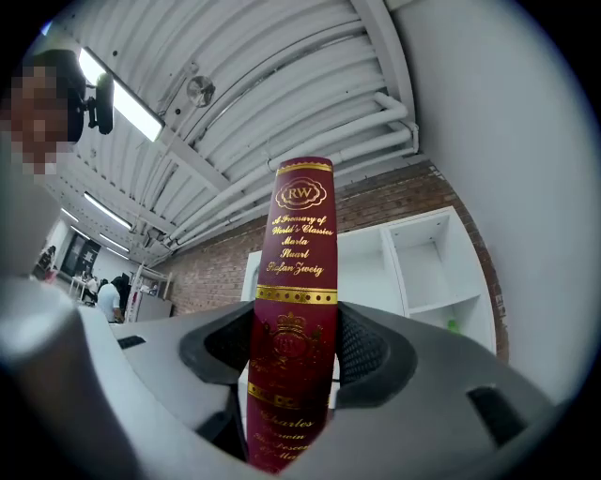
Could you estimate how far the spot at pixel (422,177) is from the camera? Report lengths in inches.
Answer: 30.9 inches
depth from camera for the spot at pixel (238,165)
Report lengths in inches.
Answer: 53.9 inches
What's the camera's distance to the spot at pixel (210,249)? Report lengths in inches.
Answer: 71.5 inches
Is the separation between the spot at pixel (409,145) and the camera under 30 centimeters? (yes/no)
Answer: no
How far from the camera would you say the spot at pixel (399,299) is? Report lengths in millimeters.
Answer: 371 millimeters
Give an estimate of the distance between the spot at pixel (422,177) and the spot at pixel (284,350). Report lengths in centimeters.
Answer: 124.1 centimeters
